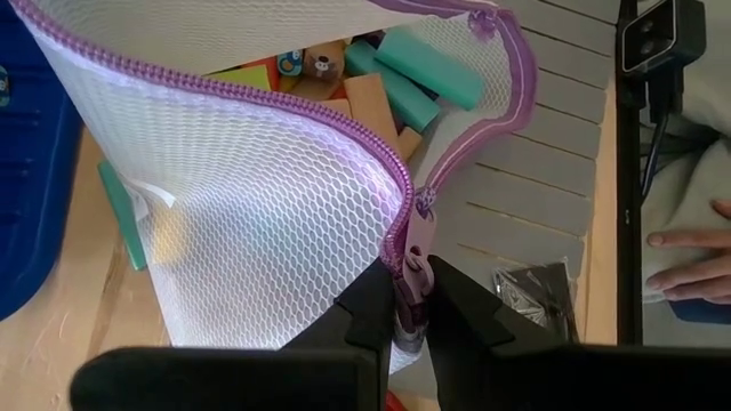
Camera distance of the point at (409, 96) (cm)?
26.9 centimetres.
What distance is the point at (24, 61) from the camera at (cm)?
The point at (24, 61) sits about 25.0 centimetres away.
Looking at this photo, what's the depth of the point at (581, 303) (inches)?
It's 11.1 inches away.
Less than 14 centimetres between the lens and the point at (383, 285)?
Yep
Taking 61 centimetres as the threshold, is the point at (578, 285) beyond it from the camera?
Nope
